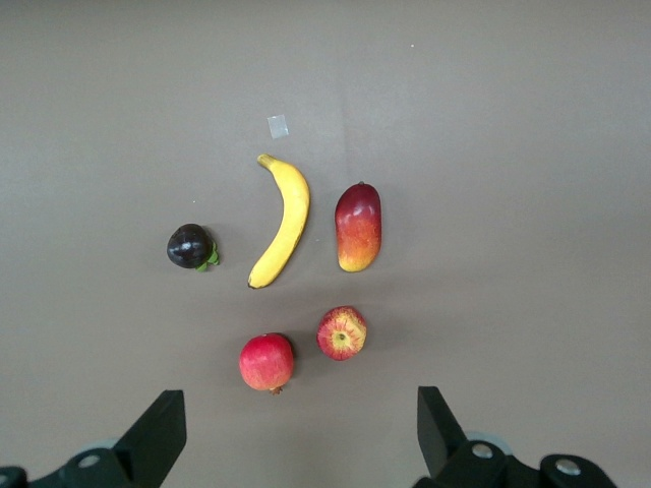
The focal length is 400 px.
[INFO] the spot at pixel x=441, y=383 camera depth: 0.601 metres
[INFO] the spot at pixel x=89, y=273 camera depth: 0.589 metres
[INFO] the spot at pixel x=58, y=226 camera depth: 0.580 metres
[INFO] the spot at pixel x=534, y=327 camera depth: 0.584 metres
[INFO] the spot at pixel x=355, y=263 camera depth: 0.535 metres
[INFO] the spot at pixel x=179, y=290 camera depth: 0.590 metres
